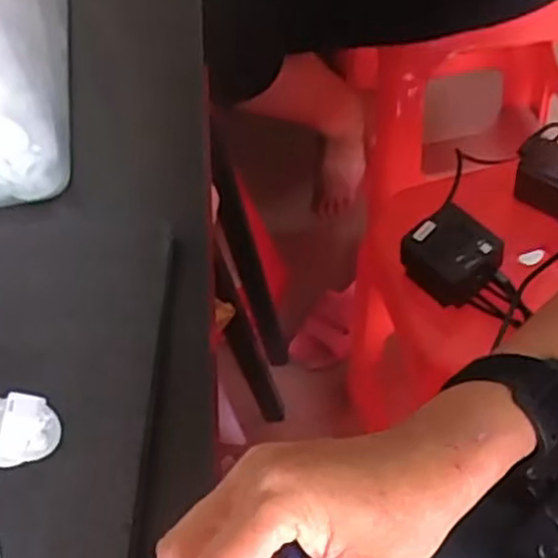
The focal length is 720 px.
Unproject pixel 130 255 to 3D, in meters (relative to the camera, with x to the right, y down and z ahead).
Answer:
(-0.078, -0.009, 0.430)

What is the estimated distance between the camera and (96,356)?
1.319ft

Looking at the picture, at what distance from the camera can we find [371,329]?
1119mm

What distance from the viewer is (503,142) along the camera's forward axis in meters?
1.52

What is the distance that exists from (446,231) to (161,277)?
0.38 meters

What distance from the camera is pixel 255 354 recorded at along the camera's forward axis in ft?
3.80

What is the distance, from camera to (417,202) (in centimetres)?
78.7

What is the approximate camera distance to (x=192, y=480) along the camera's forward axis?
0.38 metres

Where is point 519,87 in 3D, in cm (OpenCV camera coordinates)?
(47.7, -36.6, 144.5)

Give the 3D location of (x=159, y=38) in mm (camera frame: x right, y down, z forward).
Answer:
(-68, -143, 505)

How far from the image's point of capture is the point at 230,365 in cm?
112.0

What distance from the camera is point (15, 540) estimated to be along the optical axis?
0.34 meters

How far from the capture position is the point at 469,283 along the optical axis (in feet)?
2.29

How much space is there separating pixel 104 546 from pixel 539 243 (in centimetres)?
56.5
